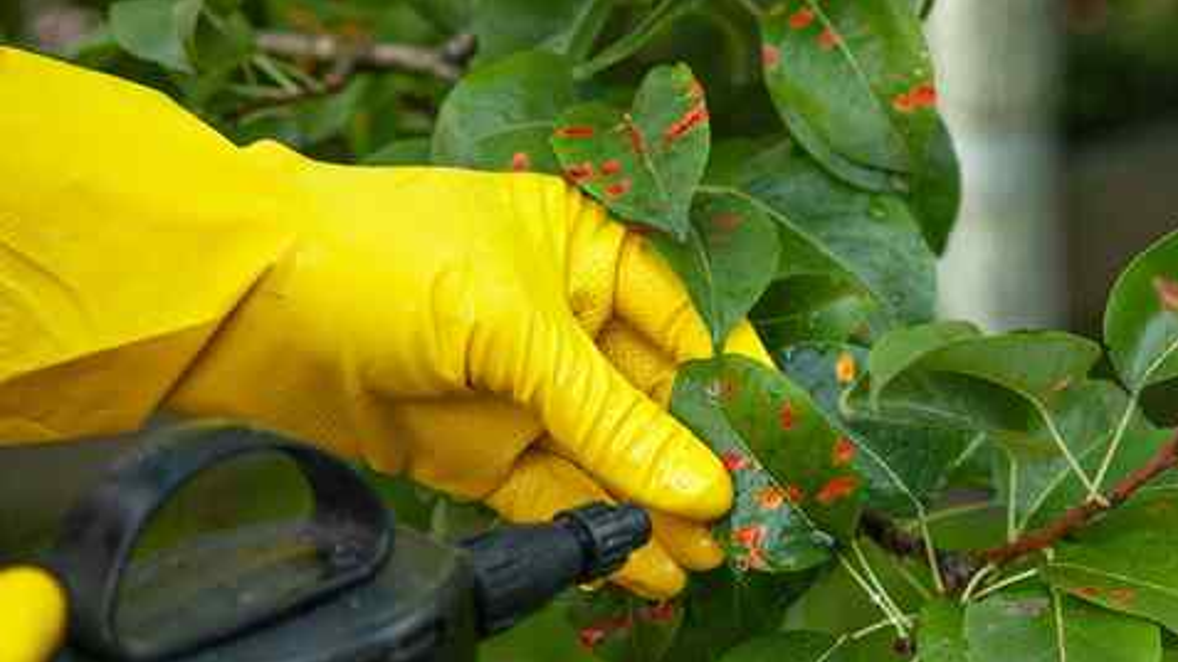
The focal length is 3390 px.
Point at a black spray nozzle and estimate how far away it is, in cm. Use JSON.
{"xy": [549, 559], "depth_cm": 84.9}
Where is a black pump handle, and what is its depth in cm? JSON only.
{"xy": [233, 611], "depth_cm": 78.5}
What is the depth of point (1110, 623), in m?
0.874
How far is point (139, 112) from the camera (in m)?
0.968
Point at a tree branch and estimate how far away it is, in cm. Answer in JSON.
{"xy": [1063, 522], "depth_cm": 90.2}
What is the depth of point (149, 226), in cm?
95.5
